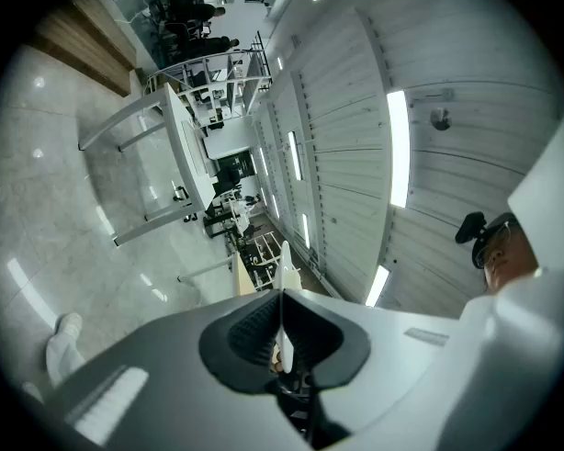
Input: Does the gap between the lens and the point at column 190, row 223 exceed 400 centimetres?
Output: no
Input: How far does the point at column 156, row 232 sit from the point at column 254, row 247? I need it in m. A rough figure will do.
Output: 3.09
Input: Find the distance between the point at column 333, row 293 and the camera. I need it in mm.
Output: 3240
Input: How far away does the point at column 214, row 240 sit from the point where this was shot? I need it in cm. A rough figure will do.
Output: 288
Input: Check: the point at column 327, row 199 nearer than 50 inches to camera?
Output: no
